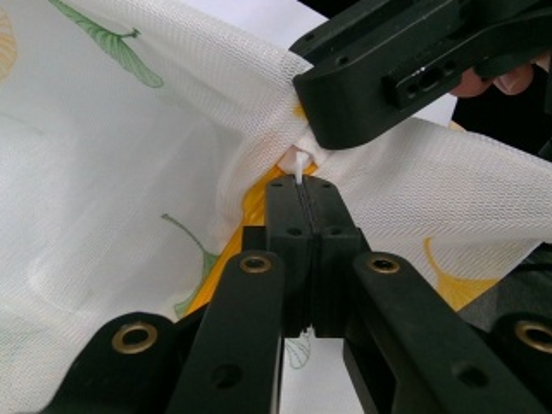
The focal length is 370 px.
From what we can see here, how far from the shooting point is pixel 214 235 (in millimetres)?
189

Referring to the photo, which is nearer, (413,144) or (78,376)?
(78,376)

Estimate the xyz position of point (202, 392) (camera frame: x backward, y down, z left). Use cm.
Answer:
(-4.5, 2.3, 0.9)

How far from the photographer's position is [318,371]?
17.3cm

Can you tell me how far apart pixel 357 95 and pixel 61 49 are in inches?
8.08

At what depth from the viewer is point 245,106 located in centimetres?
10.5

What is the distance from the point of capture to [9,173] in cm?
17.2

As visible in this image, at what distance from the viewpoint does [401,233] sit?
0.389 feet

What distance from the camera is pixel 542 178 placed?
9.7 cm

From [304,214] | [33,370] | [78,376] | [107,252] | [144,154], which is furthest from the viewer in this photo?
[144,154]

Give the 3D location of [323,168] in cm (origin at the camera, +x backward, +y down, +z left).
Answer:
(-11.7, -1.2, -1.5)

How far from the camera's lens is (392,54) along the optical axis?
0.311 feet

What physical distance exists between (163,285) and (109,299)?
23mm

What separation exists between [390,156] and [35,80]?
0.647 ft

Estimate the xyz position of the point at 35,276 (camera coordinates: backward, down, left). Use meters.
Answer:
(-0.153, 0.029, 0.100)

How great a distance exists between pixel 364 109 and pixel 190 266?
116 millimetres

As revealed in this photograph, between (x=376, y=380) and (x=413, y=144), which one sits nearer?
(x=376, y=380)

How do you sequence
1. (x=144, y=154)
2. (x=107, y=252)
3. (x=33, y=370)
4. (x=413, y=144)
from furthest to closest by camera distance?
(x=144, y=154)
(x=107, y=252)
(x=33, y=370)
(x=413, y=144)

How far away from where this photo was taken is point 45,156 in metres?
0.182

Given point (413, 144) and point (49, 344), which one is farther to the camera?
point (49, 344)

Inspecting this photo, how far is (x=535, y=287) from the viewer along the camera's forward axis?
3.786 ft

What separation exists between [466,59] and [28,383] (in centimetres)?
17.8

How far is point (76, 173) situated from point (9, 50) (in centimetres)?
9.2
